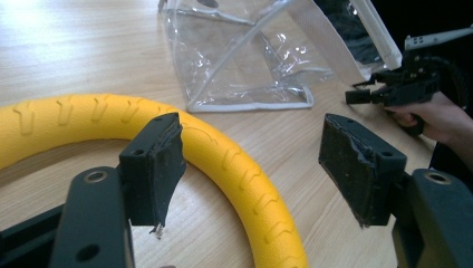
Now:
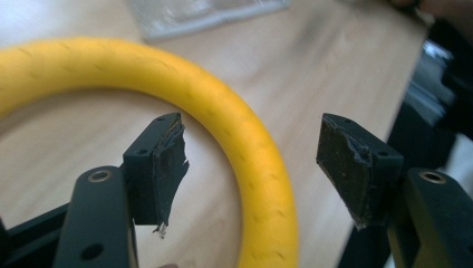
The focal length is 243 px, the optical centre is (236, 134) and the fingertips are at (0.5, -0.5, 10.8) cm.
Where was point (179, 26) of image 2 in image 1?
[219, 105]
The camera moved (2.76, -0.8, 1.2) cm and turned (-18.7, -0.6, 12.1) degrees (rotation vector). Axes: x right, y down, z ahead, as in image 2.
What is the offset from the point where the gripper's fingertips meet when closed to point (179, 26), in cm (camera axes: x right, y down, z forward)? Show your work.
Match in image 1: (219, 105)
Lens distortion: small
With the camera's turn undone = (219, 105) rotated by (18.7, 0.6, -12.1) degrees = (205, 23)
Parallax in x = 205 - 179 = 26 px
Pixels from centre = 205 - 236 = -31 px
Depth = (focal length · move right - pixels from centre · move ahead) / parallax = (243 · 2.76 - (-31) · 1.2) / 26 = (670.68 - (-37.2)) / 26 = 707.88 / 26 = 27.2 cm
Right of the camera ≈ -6.5 cm
Down from the camera ≈ -12.2 cm
Offset = (right, down, depth) - fingertips = (-6.5, -12.2, 27.2) - (0.5, -0.5, 10.8) = (-7.0, -11.7, 16.4) cm
Between the fingers? no
